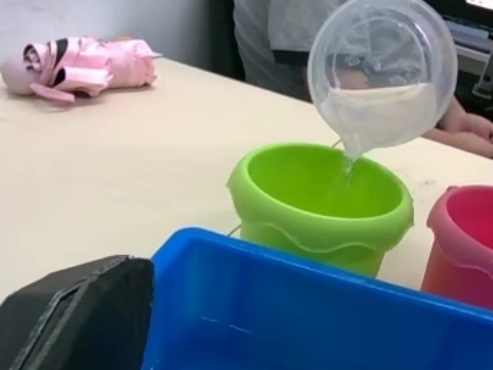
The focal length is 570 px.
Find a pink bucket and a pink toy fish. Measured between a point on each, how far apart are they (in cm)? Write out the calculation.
Pink bucket: pixel (469, 265), depth ~ 32.0 cm
Pink toy fish: pixel (51, 71), depth ~ 60.9 cm
Gap in the image plane ~ 42.6 cm
Depth gap = 60.9 - 32.0 = 28.9 cm
Straight-line distance = sqrt(gap in the image plane**2 + depth gap**2) = sqrt(42.6**2 + 28.9**2) = 51.5 cm
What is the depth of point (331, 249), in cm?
30.7
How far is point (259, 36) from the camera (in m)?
0.915
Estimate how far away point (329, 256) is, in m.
0.308
